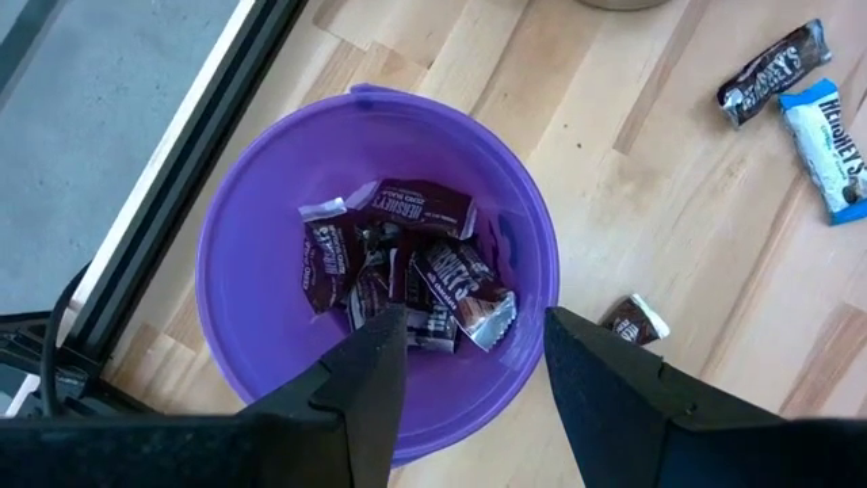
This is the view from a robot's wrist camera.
(1) What is the depth value of the purple basket at (259, 271)?
a. 35.3 cm
b. 12.4 cm
c. 7.4 cm
d. 20.9 cm
Solution: d.
(2) Are you pointing at the purple basket at (259, 271) closely enough that the miss is under 4 cm?
a. Yes
b. No
Solution: b.
